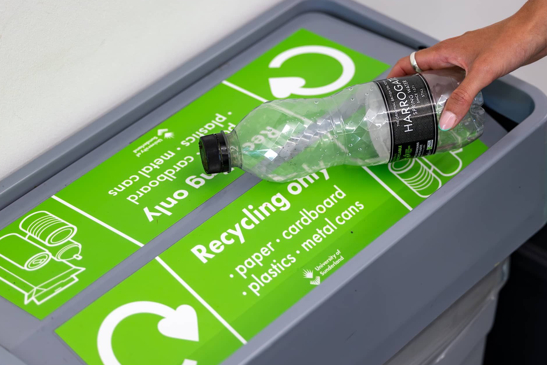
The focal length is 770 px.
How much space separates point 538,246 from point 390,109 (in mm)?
433

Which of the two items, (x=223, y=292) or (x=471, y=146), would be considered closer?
(x=223, y=292)

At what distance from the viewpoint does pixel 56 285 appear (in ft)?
2.28

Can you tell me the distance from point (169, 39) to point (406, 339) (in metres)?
0.43

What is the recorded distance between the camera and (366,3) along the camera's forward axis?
1116 mm

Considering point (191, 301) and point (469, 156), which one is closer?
point (191, 301)

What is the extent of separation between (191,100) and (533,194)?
0.39m

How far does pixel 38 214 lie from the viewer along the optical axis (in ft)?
2.52

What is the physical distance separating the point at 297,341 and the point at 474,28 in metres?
0.87

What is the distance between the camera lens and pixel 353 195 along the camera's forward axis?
759mm

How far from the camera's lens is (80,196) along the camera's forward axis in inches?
30.7

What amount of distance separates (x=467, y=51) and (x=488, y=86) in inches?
2.5

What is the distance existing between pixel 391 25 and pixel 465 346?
40 cm

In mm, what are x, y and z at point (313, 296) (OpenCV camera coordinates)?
(33, 94, 640)

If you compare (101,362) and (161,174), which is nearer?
(101,362)

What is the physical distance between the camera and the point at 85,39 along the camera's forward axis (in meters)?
0.81

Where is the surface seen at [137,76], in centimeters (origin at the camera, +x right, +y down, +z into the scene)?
(-16, -12, 89)

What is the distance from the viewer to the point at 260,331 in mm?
626

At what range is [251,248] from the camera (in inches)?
27.9

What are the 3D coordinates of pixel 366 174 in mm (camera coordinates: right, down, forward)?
(95, -8, 784)

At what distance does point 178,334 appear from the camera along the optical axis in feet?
2.12
